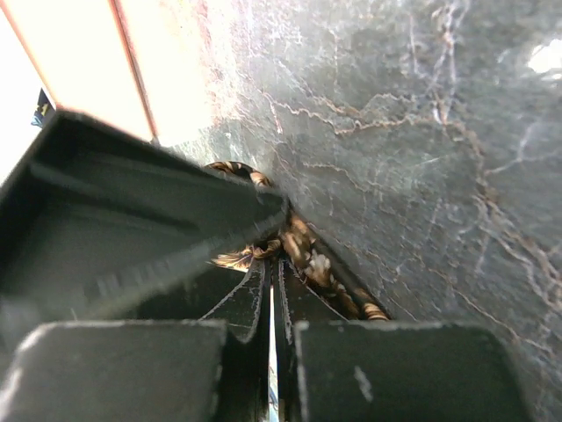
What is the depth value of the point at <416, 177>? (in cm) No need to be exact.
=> Looks like 7 cm.
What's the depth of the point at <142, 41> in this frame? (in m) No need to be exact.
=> It's 0.26 m away.
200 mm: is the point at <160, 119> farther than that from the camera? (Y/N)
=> Y
